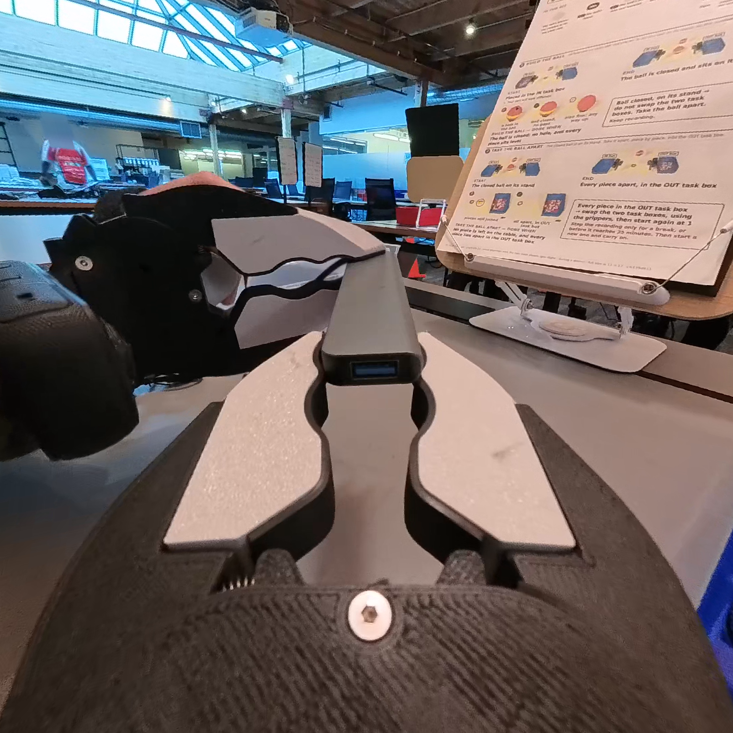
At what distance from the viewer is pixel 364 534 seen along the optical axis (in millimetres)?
209

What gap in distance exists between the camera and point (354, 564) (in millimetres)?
191

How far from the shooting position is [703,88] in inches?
13.94

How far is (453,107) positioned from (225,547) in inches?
84.28

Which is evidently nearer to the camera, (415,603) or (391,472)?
(415,603)

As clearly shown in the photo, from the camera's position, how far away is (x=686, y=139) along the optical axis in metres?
0.355

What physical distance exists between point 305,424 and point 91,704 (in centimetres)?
5.3

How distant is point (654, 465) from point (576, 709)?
297 mm

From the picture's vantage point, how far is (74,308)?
0.311 ft

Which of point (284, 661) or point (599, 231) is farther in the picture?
point (599, 231)

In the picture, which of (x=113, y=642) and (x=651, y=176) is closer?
(x=113, y=642)

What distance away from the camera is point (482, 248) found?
1.490ft

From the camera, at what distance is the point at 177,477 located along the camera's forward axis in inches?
2.93

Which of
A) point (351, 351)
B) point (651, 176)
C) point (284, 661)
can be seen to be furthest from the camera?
point (651, 176)

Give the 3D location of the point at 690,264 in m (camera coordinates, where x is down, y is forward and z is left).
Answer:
(-0.093, 0.333, -0.297)

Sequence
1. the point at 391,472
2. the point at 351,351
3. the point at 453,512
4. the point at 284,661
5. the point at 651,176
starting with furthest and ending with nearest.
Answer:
1. the point at 651,176
2. the point at 391,472
3. the point at 351,351
4. the point at 453,512
5. the point at 284,661

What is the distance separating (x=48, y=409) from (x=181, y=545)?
60 millimetres

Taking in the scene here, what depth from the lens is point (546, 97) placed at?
0.449m

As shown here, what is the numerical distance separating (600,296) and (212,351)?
1.252 ft

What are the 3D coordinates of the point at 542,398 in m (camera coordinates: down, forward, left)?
(0.032, 0.355, -0.170)

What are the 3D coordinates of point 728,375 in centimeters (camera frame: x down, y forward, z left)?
(1.1, 41.9, -41.6)

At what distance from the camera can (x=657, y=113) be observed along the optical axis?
14.70 inches

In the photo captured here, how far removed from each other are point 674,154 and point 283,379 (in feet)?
1.535
